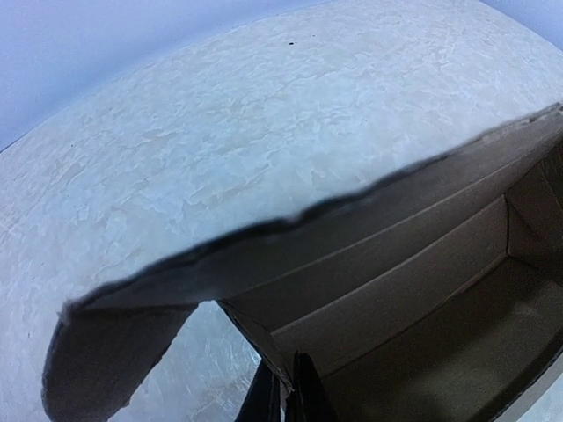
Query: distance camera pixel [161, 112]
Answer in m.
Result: 0.334 m
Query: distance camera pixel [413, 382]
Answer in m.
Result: 0.159 m
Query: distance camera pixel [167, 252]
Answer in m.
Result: 0.230 m
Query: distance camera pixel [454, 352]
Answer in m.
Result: 0.165 m
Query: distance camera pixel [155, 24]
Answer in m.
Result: 0.413 m
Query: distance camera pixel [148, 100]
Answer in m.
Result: 0.356 m
